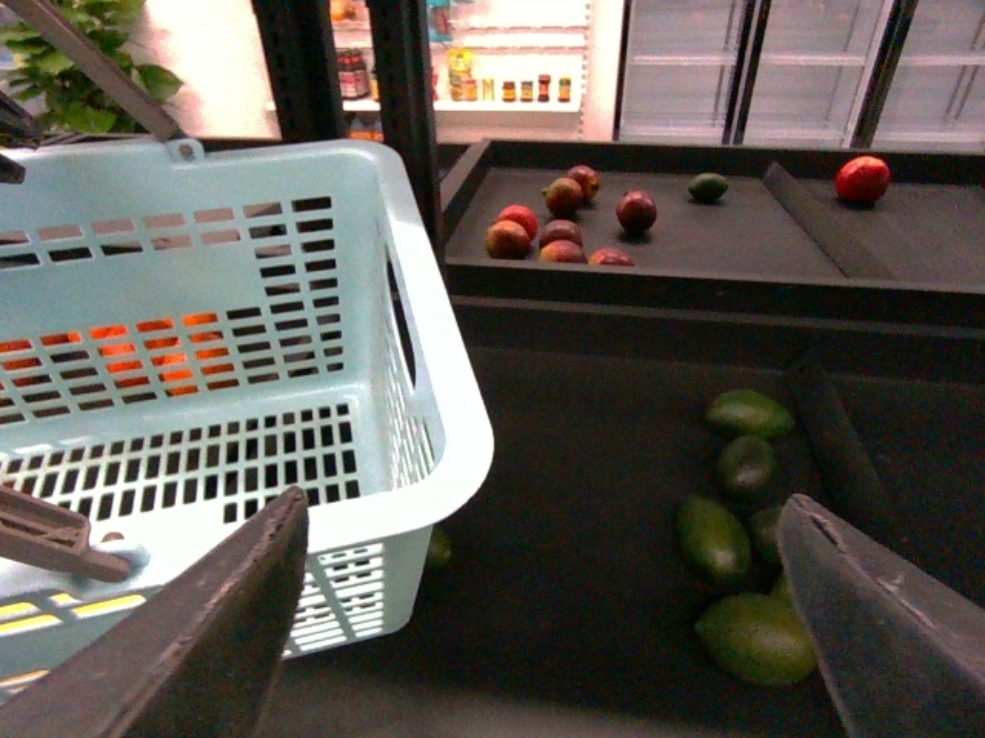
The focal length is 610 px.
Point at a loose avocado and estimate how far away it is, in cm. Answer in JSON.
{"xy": [716, 538], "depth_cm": 53.6}
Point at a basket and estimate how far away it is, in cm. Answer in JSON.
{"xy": [431, 400], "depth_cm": 24.3}
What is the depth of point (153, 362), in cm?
44.4
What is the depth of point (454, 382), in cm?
24.3
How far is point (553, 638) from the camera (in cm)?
49.4
